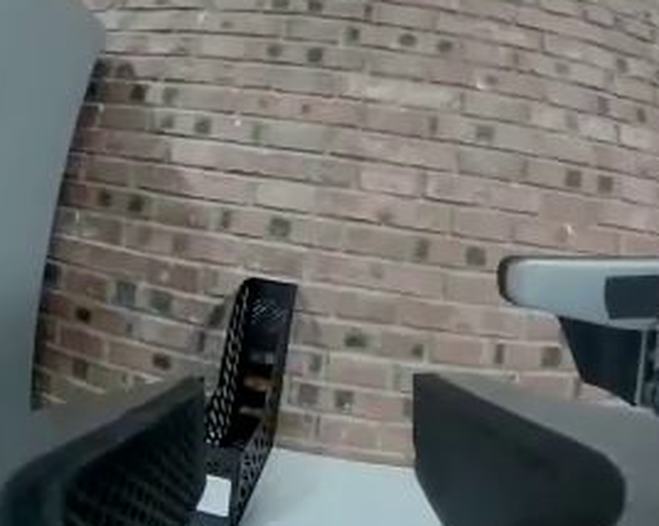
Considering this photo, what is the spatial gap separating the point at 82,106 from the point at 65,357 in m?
0.537

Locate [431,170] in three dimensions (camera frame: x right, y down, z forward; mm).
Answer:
(190, -167, 658)

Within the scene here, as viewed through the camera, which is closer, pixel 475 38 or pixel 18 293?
pixel 18 293

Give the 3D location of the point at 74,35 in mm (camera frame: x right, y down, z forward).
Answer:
(-463, -398, 503)

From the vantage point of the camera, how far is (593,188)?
65.8cm

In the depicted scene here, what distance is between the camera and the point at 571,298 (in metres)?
0.161

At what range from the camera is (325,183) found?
2.164ft

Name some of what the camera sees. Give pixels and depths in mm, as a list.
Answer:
- holder (247, 377): 662 mm

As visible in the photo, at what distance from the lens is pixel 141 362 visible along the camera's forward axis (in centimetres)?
66.9

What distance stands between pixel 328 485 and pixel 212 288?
0.389 m

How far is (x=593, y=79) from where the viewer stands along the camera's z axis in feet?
2.136

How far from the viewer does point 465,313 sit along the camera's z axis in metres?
0.665

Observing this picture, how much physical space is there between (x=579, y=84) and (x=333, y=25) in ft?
1.770

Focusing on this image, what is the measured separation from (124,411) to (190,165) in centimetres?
67.0

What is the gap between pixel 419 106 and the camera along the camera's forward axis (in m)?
0.655

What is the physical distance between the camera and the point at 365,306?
0.665 meters

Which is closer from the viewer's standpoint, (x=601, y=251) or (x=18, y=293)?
(x=18, y=293)
